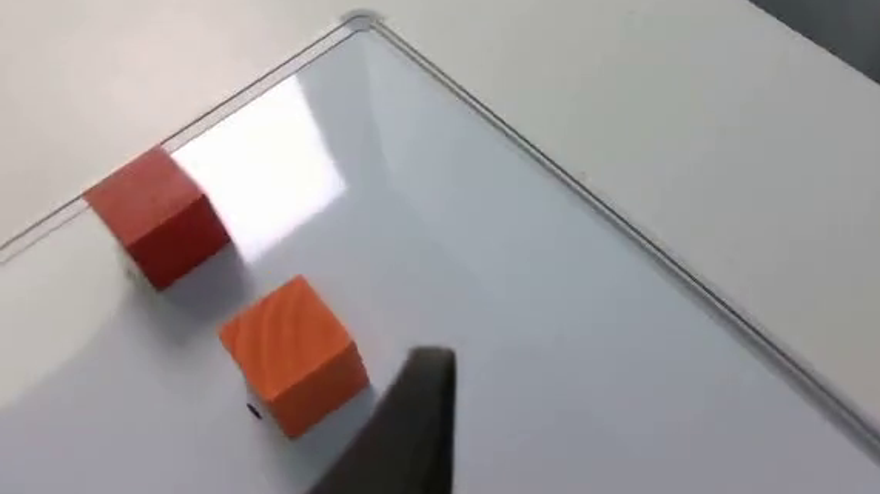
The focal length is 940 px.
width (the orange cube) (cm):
5
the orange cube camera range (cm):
44
